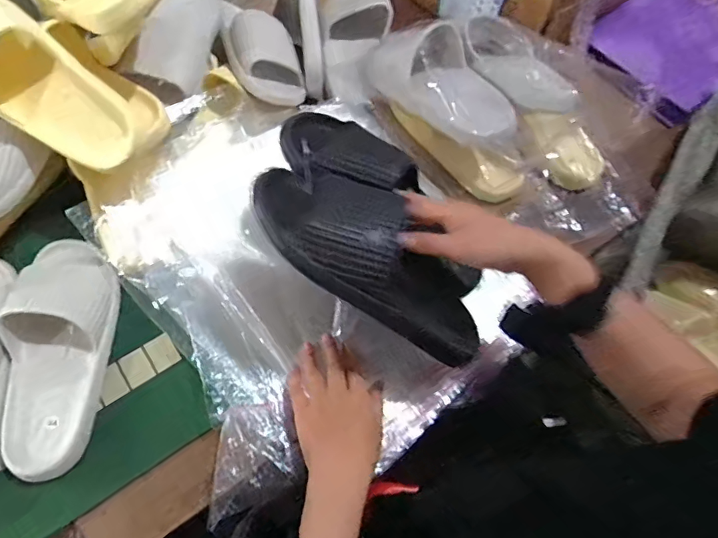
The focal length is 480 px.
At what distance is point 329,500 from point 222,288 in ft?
0.796

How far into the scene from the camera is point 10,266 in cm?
53.5

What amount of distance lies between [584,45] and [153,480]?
0.784m

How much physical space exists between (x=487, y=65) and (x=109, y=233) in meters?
0.520

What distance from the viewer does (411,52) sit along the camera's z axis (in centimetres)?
61.2

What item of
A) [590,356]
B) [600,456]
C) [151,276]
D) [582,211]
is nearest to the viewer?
[590,356]

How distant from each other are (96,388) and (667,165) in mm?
746

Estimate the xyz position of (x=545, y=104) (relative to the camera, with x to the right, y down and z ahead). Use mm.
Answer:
(236, -211, 640)

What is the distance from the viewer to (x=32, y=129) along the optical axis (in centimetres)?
48.6

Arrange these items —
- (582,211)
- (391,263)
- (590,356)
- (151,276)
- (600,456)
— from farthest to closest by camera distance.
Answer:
(582,211) > (600,456) > (151,276) > (590,356) > (391,263)

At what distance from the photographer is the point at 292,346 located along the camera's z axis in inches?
20.56

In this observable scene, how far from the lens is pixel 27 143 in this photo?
50.5cm

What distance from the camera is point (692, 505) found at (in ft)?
1.765

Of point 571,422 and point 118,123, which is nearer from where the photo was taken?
point 118,123

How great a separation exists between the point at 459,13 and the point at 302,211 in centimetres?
52.2

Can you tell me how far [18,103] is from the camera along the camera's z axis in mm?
480

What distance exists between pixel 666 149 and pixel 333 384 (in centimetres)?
51.5

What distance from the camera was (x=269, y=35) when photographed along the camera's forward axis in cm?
64.8

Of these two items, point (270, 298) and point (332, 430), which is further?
point (270, 298)

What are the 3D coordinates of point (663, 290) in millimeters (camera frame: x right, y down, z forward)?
(423, 29, 713)

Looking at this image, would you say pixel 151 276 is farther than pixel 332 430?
Yes

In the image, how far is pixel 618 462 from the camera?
0.579m

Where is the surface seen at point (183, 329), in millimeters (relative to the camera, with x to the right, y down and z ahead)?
(-193, 66, 517)
